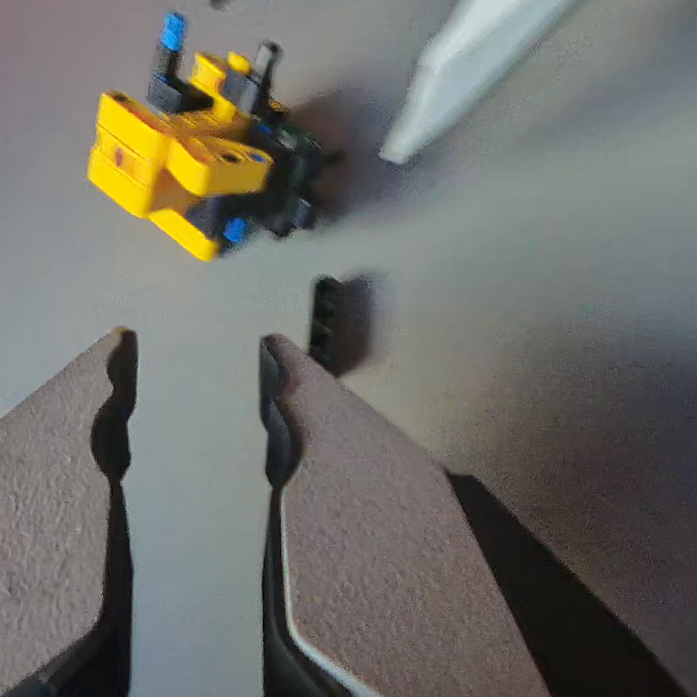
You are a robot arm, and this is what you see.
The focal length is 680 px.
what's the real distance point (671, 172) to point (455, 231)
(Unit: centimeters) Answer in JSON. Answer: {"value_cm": 6.1}
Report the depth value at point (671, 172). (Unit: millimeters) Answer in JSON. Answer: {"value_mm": 224}
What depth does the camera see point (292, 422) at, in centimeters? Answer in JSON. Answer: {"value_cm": 10.4}
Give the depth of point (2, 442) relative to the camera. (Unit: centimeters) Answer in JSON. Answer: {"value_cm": 9.0}
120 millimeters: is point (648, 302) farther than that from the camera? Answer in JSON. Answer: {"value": true}
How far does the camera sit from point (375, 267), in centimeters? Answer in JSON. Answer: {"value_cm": 21.0}
